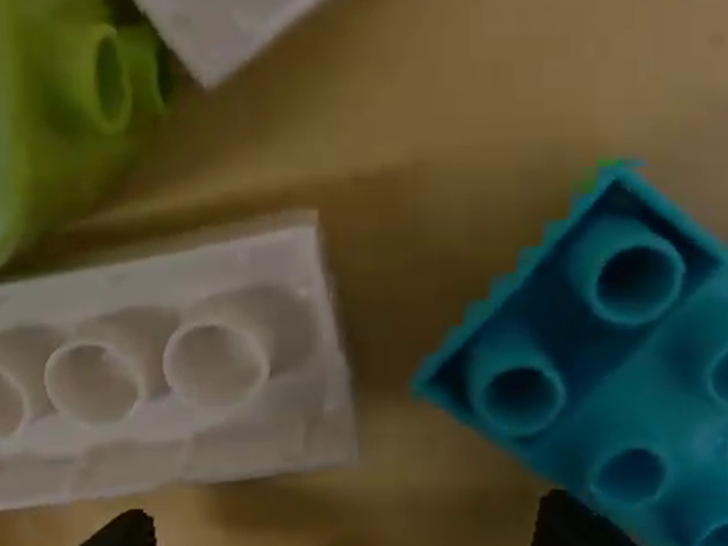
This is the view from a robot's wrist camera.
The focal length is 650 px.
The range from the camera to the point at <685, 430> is eight centimetres.
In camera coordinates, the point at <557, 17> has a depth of eight centimetres.
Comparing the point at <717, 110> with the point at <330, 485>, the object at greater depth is the point at <330, 485>.
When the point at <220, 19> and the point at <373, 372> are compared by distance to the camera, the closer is the point at <220, 19>.
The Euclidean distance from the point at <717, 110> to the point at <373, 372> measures six centimetres.
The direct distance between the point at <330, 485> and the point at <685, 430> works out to five centimetres.
